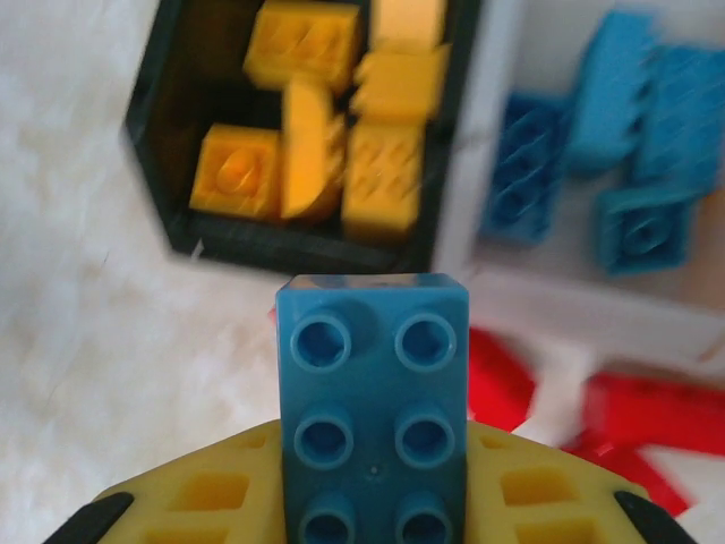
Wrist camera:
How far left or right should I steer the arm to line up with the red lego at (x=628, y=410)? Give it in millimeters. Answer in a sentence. Centering the tool tip on the red lego at (x=628, y=410) calls for a sideways translation of 102 mm to the right.
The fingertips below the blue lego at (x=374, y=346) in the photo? Yes.
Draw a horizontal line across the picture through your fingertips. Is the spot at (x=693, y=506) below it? Yes.
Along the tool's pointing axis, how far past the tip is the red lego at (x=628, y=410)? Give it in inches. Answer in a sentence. In the gripper's forward direction, the gap from the tips to the red lego at (x=628, y=410) measures 2.5 in.
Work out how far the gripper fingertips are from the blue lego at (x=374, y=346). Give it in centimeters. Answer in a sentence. Right now, the blue lego at (x=374, y=346) is 3.2 cm from the gripper tips.
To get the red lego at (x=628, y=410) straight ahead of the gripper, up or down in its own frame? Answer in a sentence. In gripper coordinates, pointing straight at the red lego at (x=628, y=410) requires the gripper to move down.
